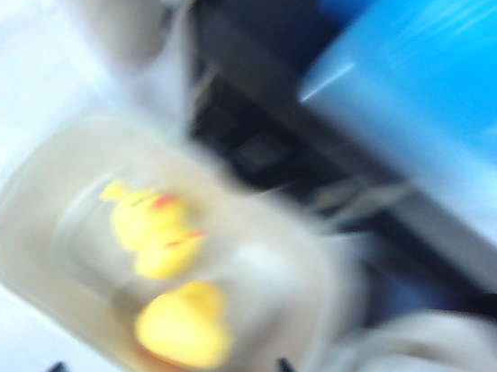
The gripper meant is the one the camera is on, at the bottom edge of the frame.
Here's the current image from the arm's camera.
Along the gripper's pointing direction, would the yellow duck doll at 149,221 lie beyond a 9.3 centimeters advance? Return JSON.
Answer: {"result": true}
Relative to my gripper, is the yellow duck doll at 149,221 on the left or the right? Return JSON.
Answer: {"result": "left"}
